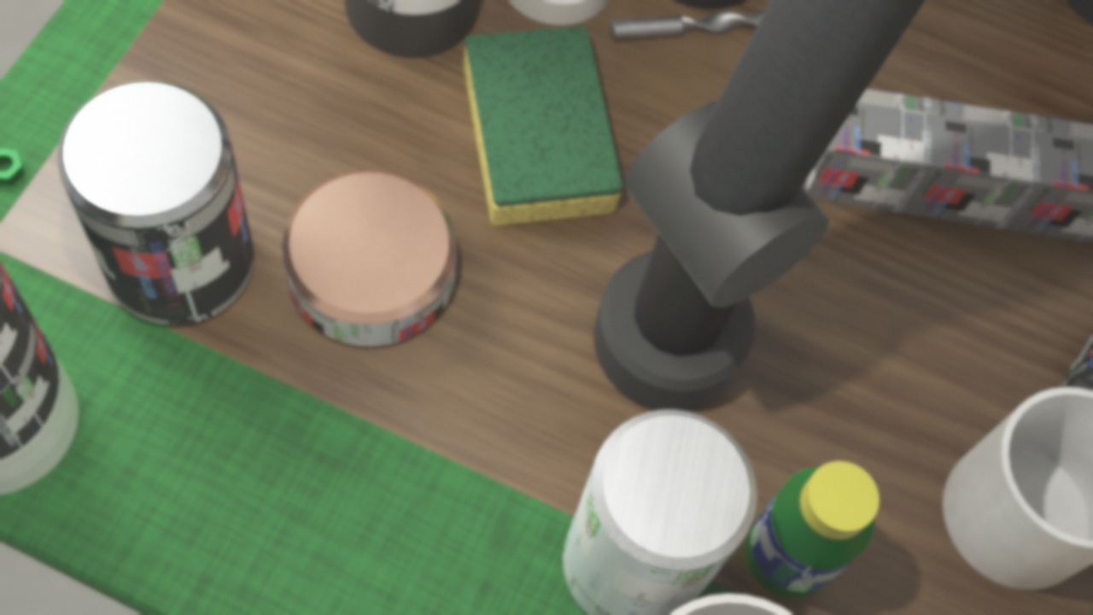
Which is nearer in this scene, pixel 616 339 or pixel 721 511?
pixel 721 511

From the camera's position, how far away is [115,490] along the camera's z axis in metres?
0.650

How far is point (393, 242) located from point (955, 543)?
1.018 feet

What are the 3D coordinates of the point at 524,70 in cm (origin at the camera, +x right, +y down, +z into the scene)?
(-1.2, -12.6, 73.8)

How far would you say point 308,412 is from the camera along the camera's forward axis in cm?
67.5

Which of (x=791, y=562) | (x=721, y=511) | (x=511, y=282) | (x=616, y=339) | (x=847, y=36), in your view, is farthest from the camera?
(x=511, y=282)

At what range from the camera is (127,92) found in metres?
0.614

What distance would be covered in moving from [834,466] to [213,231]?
0.292 meters

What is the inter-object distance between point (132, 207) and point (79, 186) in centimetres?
2.5

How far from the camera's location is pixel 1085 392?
0.633m

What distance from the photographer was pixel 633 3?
797mm

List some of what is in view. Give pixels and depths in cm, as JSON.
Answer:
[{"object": "sponge", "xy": [540, 125], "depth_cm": 72.4}]

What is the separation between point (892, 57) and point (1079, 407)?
0.248 metres

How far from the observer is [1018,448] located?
69.6 cm

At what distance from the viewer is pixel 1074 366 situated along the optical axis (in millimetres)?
713

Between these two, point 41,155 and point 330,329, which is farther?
point 41,155

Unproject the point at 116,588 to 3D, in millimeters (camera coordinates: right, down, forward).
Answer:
(-195, 128, 631)

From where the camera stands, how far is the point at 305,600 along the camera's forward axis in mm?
636
